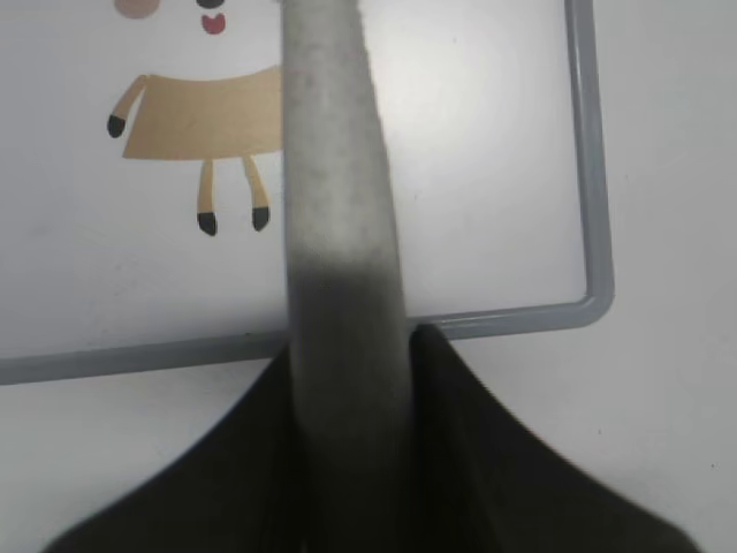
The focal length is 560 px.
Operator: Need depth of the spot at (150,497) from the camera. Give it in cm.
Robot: 6.5 cm, roughly.
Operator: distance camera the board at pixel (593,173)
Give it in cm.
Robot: 17.2 cm, roughly.
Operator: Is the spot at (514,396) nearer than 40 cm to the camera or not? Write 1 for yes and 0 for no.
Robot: 1
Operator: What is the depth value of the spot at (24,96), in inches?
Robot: It's 6.8 in away.
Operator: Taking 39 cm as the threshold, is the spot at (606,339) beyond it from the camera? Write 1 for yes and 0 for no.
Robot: 0
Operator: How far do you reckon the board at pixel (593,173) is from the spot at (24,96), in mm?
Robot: Approximately 174 mm.
